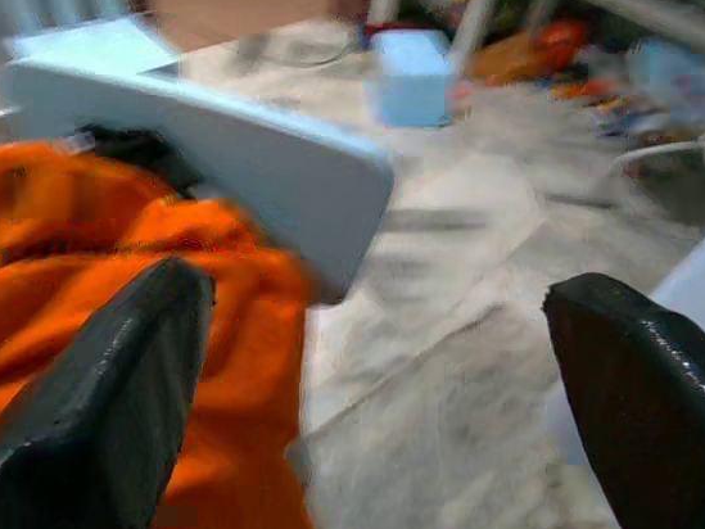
Input: The surface at (81, 306) nearer to the lens than the surface at (409, 375)? True or false?
Output: true
Input: The surface at (611, 482) is how far from the surface at (409, 375)? Give it in centimetres.
Output: Somewhere around 98.7 cm.
Input: Who's closer to the camera, the surface at (392, 435) or the surface at (617, 482)?
Output: The closer one is the surface at (617, 482).
